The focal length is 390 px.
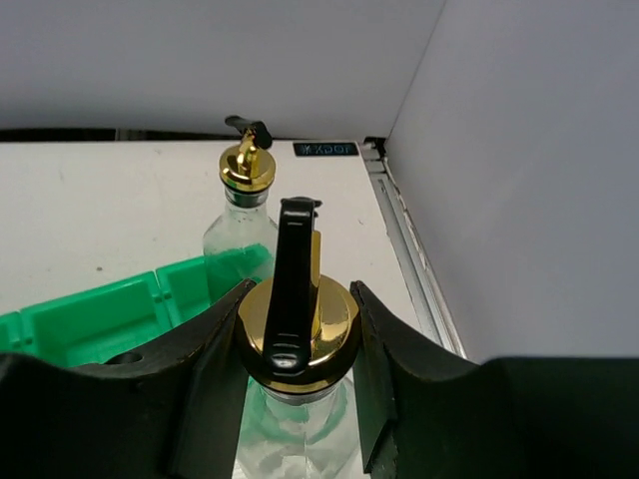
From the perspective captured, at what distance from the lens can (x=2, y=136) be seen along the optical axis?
1.881 feet

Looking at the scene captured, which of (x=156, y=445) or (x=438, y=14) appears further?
(x=438, y=14)

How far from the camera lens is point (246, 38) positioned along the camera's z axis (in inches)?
20.36

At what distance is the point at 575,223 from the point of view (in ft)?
1.188

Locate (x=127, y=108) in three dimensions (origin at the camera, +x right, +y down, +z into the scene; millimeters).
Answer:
(-291, -207, 586)

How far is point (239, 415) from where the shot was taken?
0.360 ft

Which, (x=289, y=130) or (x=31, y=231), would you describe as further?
(x=289, y=130)

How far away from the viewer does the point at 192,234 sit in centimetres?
52.3

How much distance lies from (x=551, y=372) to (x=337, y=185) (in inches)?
23.65

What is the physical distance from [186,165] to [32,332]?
1.032 feet

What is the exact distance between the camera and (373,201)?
2.034 feet

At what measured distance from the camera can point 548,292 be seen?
15.74 inches

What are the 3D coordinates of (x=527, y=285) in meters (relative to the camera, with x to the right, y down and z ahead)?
(0.228, 0.044, 0.426)

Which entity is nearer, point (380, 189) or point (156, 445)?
point (156, 445)

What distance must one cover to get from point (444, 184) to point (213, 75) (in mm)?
367

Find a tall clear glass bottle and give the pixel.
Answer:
(301, 330)

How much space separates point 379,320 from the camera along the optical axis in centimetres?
10.1

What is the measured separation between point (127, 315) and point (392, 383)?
1.417 ft

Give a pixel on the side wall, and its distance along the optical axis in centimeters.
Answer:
(519, 200), 42.6 centimeters
